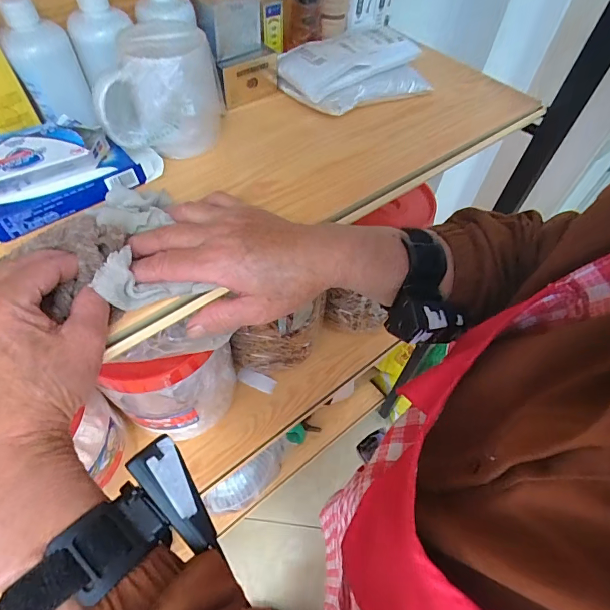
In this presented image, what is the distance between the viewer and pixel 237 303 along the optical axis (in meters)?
0.300

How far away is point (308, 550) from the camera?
114.1cm

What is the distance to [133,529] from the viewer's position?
212 mm

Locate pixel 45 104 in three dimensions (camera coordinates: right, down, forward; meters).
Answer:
(-0.239, -0.185, 0.362)

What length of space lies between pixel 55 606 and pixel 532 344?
27.9 cm

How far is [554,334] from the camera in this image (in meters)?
0.228

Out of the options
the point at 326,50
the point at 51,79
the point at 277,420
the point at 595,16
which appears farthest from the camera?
the point at 595,16

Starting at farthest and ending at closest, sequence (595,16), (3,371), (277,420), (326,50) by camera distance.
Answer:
(595,16)
(277,420)
(326,50)
(3,371)

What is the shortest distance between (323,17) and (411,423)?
500mm

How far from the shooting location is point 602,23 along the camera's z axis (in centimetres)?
41.3

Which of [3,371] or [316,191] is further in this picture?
[316,191]

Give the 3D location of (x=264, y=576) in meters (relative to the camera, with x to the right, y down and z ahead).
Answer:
(-0.116, 0.767, 1.110)

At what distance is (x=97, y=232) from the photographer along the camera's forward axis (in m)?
0.288

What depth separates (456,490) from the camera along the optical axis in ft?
0.724

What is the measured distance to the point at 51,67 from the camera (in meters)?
0.353

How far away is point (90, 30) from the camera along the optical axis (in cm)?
35.5

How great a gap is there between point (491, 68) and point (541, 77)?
208 millimetres

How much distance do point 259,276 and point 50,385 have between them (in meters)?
0.143

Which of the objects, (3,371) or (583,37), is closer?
(3,371)

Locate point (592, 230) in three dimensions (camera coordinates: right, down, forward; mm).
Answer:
(188, -49, 256)

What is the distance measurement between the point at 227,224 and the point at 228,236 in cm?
1.2

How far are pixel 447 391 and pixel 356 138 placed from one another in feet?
1.003

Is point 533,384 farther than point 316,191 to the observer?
No
